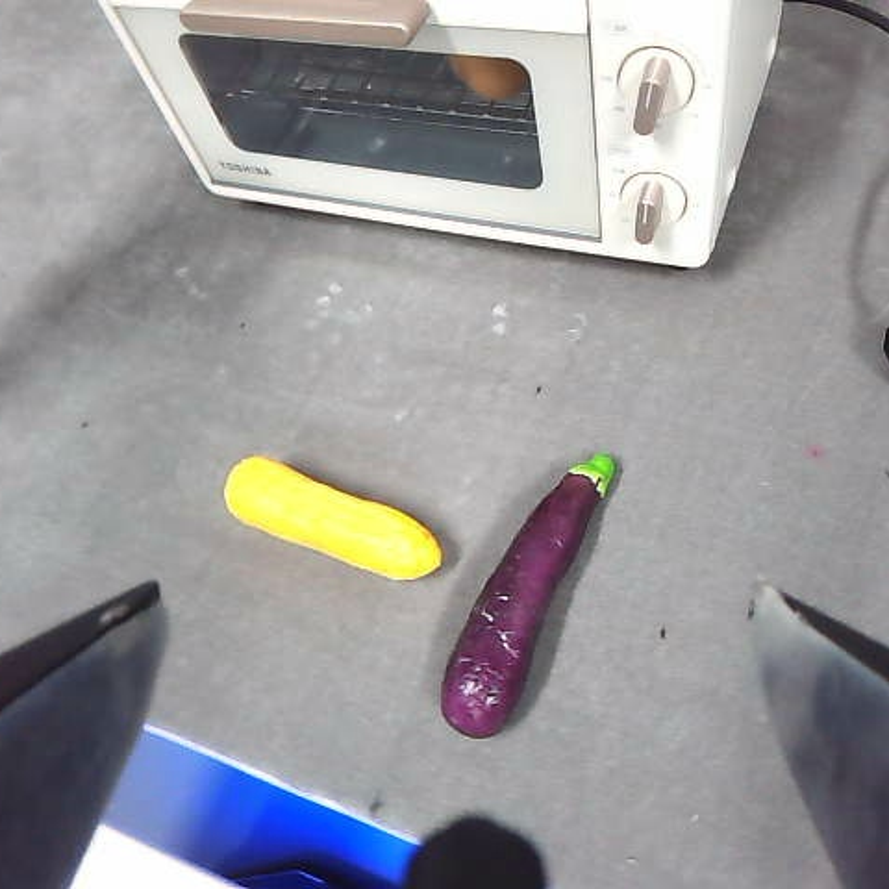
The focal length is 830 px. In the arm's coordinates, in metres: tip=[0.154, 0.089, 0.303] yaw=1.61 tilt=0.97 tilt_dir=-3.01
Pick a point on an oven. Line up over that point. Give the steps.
Oven: pixel (706, 76)
Going straight down, the gripper lands at: (541, 863)
Offset right in the picture ≈ 0.099 m
Offset up in the picture ≈ 0.304 m
Picture right, in the arm's axes = (cos(yaw), sin(yaw)) = (cos(1.61), sin(1.61)) = (-0.039, 0.999)
Picture up, in the arm's axes = (-sin(yaw), cos(yaw)) = (-0.999, -0.039)
Move = offset right × picture right + offset up × picture up = 0.099 × (-0.039, 0.999) + 0.304 × (-0.999, -0.039) = (-0.308, 0.087) m
Goal = tip + move = (0.154, 0.089) + (-0.308, 0.087) = (-0.154, 0.176) m
Distance to move = √((-0.308)² + 0.087²) = 0.320 m
Lined up before the move (within 0.02 m)? 0.320 ≥ 0.02, so no
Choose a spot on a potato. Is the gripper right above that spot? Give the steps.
Potato: pixel (488, 76)
Going straight down, the gripper lands at: (541, 863)
Offset right in the picture ≈ -0.003 m
Offset up in the picture ≈ 0.346 m
Picture right, in the arm's axes = (cos(yaw), sin(yaw)) = (cos(1.61), sin(1.61)) = (-0.039, 0.999)
Picture up, in the arm's axes = (-sin(yaw), cos(yaw)) = (-0.999, -0.039)
Move = offset right × picture right + offset up × picture up = -0.003 × (-0.039, 0.999) + 0.346 × (-0.999, -0.039) = (-0.346, -0.016) m
Goal = tip + move = (0.154, 0.089) + (-0.346, -0.016) = (-0.192, 0.073) m
Distance to move = √((-0.346)² + (-0.016)²) = 0.346 m
Lined up (within 0.02 m)? 0.346 ≥ 0.02, so no
